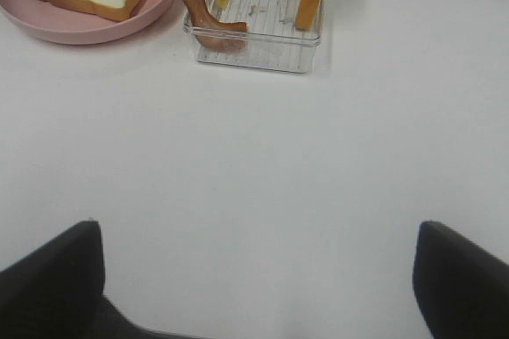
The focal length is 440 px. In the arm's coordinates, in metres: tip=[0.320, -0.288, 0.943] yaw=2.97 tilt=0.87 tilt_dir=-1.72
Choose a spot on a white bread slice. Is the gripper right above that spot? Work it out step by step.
White bread slice: pixel (116, 9)
Spot straight below the gripper: (259, 331)
Error right in the image: about -0.146 m
Error up in the image: about 0.309 m
Image right, in the arm's axes = (cos(yaw), sin(yaw)) = (cos(2.97), sin(2.97)) = (-0.985, 0.171)
Image up, in the arm's axes = (-sin(yaw), cos(yaw)) = (-0.171, -0.985)
Move = error right * image right + error up * image up = -0.146 * (-0.985, 0.171) + 0.309 * (-0.171, -0.985) = (0.091, -0.329) m
New position = tip + move = (0.320, -0.288) + (0.091, -0.329) = (0.411, -0.617) m
Length of the move = sqrt(0.091^2 + (-0.329)^2) = 0.341 m
Lined up (within 0.02 m)? 0.341 >= 0.02, so no
